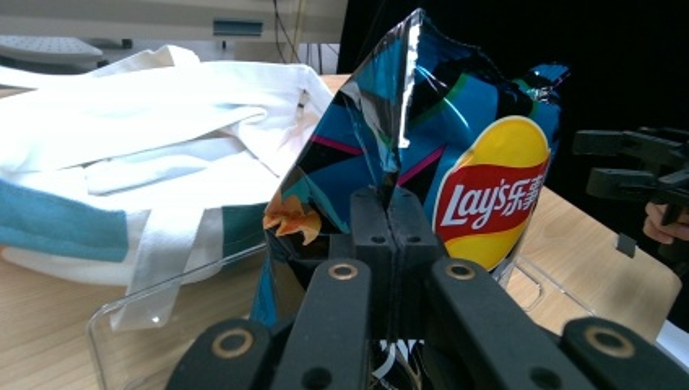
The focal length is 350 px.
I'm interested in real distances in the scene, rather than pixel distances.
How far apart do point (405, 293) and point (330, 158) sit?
0.072 m

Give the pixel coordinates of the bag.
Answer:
[439, 155]

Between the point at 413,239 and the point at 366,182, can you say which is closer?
the point at 413,239

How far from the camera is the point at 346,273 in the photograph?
73mm

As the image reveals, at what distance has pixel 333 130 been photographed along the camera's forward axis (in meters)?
0.140

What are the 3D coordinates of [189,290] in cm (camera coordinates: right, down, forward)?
(-13.8, 8.4, 31.1)

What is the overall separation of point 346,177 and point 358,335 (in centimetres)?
8.8

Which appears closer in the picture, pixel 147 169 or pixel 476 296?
pixel 476 296

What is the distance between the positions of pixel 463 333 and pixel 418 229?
33 mm

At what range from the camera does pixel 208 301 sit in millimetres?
300

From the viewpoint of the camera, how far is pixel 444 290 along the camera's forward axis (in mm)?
67

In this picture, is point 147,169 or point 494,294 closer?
point 494,294

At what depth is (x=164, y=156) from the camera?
1.193 ft

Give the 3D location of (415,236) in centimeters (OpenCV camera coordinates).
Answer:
(1.7, 1.0, 8.5)

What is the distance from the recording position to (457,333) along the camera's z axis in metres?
0.061

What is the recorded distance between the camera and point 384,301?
0.084 m

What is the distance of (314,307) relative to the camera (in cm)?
6.2

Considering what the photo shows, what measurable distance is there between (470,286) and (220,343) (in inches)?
1.80
